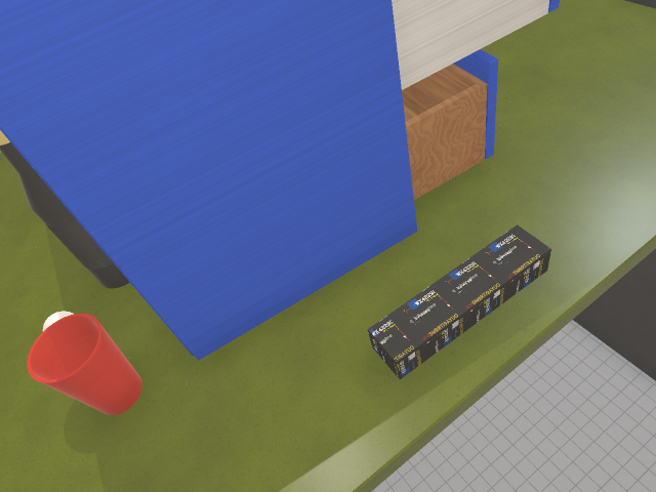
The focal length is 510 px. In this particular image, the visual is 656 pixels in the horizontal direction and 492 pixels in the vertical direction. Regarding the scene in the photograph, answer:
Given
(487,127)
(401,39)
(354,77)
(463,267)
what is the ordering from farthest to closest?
1. (487,127)
2. (463,267)
3. (401,39)
4. (354,77)

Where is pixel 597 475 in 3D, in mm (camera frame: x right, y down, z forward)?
(616, 524, 1168)

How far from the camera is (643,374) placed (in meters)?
1.288

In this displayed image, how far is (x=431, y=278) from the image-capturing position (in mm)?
543

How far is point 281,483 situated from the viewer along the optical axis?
0.439 m

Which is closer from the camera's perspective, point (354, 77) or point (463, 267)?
point (354, 77)

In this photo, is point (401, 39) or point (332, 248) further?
point (332, 248)

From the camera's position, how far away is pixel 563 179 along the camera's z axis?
59.2 cm

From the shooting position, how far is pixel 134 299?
2.003ft

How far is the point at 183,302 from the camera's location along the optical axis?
1.559 ft

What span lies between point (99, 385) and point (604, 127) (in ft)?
2.094

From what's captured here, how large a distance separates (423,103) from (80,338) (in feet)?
1.592

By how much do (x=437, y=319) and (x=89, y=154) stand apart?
12.48 inches

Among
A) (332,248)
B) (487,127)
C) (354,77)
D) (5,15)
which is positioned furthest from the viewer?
(487,127)

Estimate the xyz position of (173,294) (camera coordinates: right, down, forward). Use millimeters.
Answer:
(-140, 44, 463)

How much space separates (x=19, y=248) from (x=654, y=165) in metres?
0.820

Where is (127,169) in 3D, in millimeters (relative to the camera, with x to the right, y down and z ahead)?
(-144, -55, 367)

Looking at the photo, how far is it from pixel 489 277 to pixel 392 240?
12.6 centimetres

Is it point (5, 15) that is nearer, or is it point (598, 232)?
point (5, 15)

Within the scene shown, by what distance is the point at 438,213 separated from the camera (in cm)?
59.9

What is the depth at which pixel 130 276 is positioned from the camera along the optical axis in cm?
42.6

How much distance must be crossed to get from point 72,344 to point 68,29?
31.6cm

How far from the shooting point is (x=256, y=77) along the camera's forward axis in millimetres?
372
